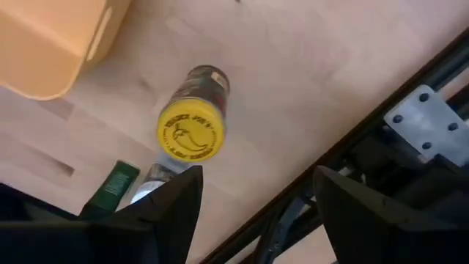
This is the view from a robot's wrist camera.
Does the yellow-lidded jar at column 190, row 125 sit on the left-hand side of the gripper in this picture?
yes
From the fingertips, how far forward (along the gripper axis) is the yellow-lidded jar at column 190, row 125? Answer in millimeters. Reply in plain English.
59 millimetres.
